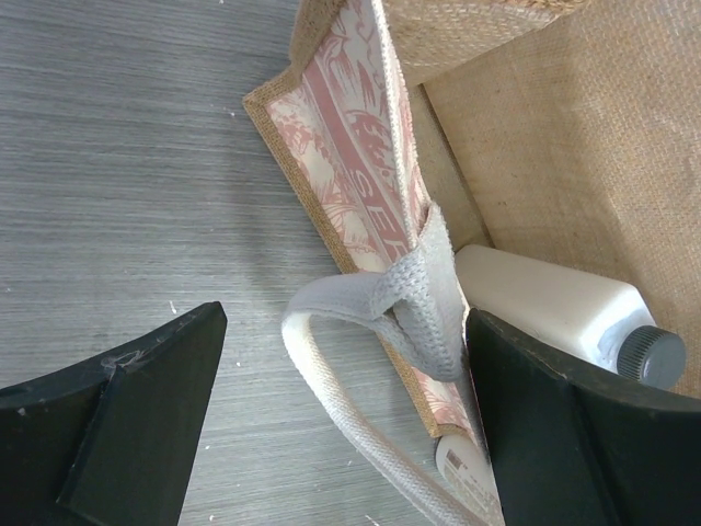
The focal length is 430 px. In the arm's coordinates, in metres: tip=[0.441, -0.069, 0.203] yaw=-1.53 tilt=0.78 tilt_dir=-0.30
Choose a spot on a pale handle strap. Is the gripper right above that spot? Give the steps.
Pale handle strap: at (420, 285)
Where the gripper would land: (267, 249)
Offset right in the image ≈ 0.007 m
Offset up in the image ≈ 0.018 m (measured parallel to the ground, though from here the point appears below the landing spot)
Image right, in the arm's axes = (cos(yaw), sin(yaw)) = (cos(-1.53), sin(-1.53)) = (0.041, -0.999)
Image up, in the arm's axes = (-sin(yaw), cos(yaw)) = (0.999, 0.041)
Move = offset right × image right + offset up × image up = 0.007 × (0.041, -0.999) + 0.018 × (0.999, 0.041) = (0.018, -0.006) m
Target = tip + move = (0.441, -0.069) + (0.018, -0.006) = (0.459, -0.075) m
Length of the move = √(0.018² + (-0.006)²) = 0.019 m
Lined up (within 0.02 m)? 0.019 < 0.02, so yes
